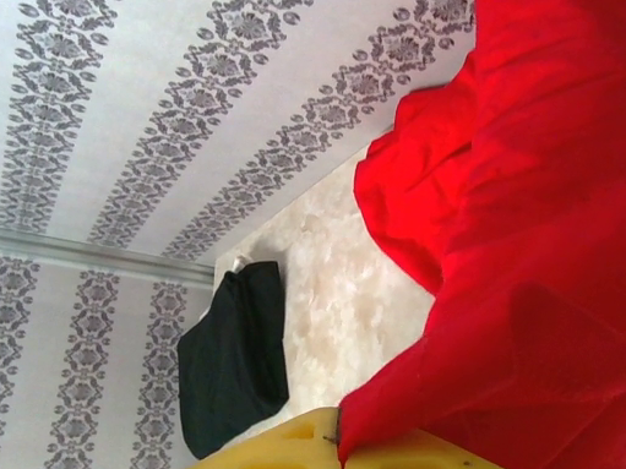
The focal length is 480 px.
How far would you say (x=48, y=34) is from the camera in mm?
458

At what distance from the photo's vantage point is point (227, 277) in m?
0.73

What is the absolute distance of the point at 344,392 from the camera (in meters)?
0.54

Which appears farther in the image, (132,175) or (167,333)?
(167,333)

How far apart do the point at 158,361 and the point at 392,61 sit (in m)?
0.72

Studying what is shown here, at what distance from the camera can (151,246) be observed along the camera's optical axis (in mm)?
924

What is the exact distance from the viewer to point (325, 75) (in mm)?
496

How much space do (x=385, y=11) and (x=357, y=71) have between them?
3.01 inches

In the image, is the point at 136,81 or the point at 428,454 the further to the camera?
the point at 136,81

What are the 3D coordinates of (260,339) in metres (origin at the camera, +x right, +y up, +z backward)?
(-0.074, -0.149, -0.679)

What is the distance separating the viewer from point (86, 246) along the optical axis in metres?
0.92

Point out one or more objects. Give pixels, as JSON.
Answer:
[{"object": "red cloth", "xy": [587, 235]}]

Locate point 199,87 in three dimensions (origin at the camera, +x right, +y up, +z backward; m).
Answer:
(-0.119, 0.154, -0.518)

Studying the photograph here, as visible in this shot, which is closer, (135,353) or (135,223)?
(135,223)

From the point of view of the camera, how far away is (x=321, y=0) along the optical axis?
0.41 metres

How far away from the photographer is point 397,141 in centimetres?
49.3

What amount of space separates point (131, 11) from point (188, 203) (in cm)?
36.7

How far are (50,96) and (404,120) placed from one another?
37.9 centimetres
